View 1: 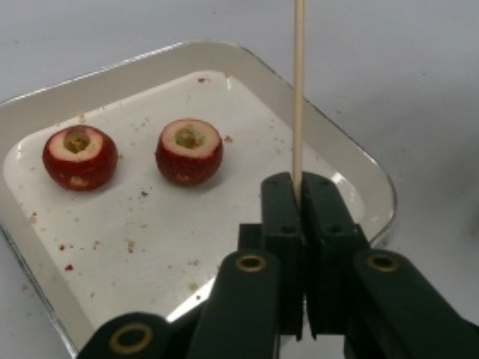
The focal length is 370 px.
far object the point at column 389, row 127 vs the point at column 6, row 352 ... The point at column 389, row 127
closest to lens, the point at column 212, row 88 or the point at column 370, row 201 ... The point at column 370, row 201
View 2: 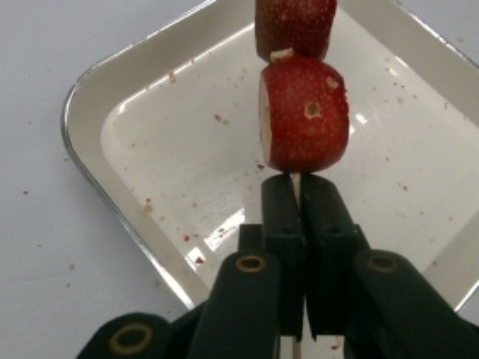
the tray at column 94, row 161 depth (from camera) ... 0.139 meters
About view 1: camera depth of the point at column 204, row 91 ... 0.217 meters
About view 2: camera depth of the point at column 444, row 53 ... 0.158 meters
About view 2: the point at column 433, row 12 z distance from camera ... 0.191 meters
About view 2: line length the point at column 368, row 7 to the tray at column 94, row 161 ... 0.141 meters
